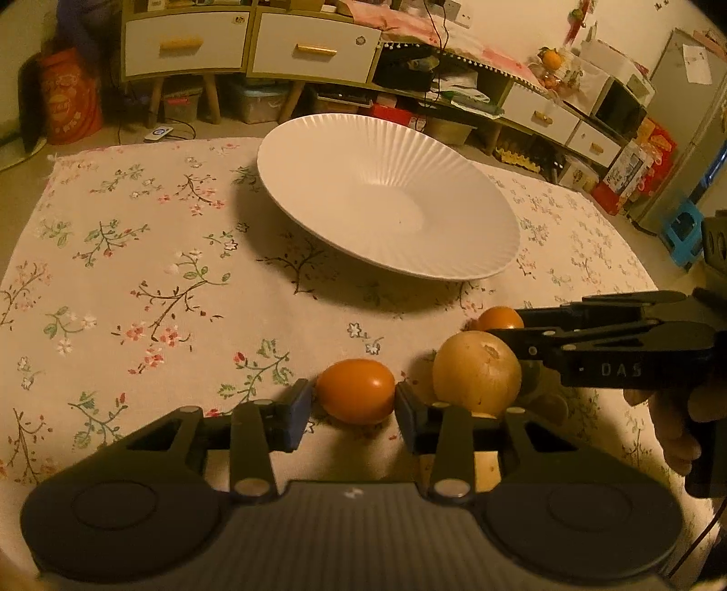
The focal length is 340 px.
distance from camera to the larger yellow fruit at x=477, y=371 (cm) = 15.7
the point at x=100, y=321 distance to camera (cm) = 15.1
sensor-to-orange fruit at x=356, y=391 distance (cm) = 14.4
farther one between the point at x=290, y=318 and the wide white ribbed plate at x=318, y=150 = wide white ribbed plate at x=318, y=150
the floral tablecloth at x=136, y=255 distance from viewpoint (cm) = 18.2
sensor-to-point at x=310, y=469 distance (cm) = 14.4
